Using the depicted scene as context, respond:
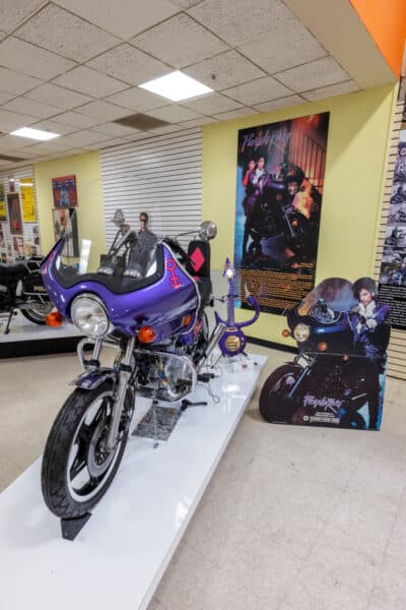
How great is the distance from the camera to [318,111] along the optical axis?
3727mm

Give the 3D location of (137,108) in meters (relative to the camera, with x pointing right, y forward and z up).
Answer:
(-0.83, 4.04, 2.49)

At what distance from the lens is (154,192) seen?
541 cm

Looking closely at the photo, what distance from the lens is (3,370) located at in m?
3.65

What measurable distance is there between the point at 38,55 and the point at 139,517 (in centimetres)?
364

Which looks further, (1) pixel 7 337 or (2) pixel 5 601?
(1) pixel 7 337

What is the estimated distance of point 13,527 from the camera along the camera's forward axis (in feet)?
4.53

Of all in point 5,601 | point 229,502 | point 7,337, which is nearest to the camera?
point 5,601

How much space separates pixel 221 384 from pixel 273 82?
3.06 m

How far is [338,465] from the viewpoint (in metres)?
2.21

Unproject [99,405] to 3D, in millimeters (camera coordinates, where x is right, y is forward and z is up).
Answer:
(-493, 1527, -479)

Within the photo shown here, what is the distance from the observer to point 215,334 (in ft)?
7.90

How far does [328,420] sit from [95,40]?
11.8ft

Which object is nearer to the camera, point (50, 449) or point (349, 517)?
point (50, 449)

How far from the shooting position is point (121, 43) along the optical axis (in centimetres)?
261

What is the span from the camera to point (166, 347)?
2.04 m

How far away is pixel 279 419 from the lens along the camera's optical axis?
265cm

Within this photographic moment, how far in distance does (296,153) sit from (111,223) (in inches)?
116

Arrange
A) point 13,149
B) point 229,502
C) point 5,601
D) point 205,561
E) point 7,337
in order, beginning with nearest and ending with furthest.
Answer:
point 5,601, point 205,561, point 229,502, point 7,337, point 13,149

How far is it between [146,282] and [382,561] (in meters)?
1.76

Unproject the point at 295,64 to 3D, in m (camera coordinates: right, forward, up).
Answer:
(0.85, 2.91, 2.19)

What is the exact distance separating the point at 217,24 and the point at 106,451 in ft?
9.70

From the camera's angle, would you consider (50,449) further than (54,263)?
No
